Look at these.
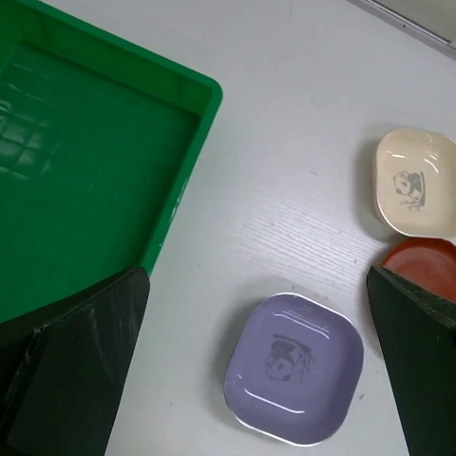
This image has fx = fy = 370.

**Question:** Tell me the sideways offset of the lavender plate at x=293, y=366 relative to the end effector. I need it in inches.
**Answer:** 1.3 inches right

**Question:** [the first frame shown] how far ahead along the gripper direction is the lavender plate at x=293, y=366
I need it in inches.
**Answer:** About 2.7 inches

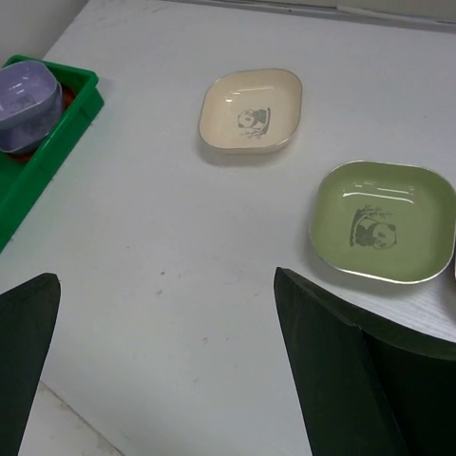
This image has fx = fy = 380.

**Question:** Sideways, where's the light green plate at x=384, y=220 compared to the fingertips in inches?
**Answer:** 9.7 inches right

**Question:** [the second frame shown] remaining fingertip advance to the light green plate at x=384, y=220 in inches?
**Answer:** About 8.2 inches

